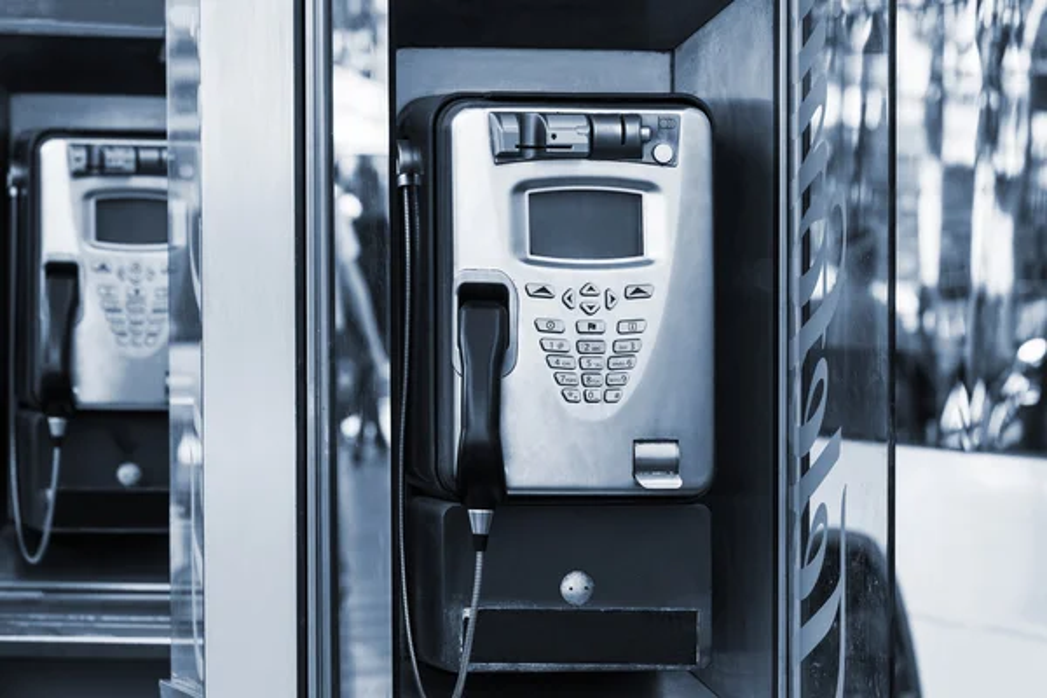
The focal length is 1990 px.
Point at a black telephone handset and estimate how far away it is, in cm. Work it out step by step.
Position in the image: (482, 403)
Edges: (480, 508), (484, 301)
Size in the image = sqrt((484 - 480)^2 + (508 - 301)^2) = 207 px
True size ≈ 20.1 cm
Depth = focal length * true size / size in the image = 1990 * 20.1 / 207 = 193.2 cm
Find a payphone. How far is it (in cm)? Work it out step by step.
Position in the image: (555, 384)
Edges: (555, 102), (561, 667)
Size in the image = sqrt((561 - 555)^2 + (667 - 102)^2) = 565 px
True size ≈ 56.2 cm
Depth = focal length * true size / size in the image = 1990 * 56.2 / 565 = 197.9 cm
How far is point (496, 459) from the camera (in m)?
1.92
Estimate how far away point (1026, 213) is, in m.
1.96
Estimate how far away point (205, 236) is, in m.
1.72
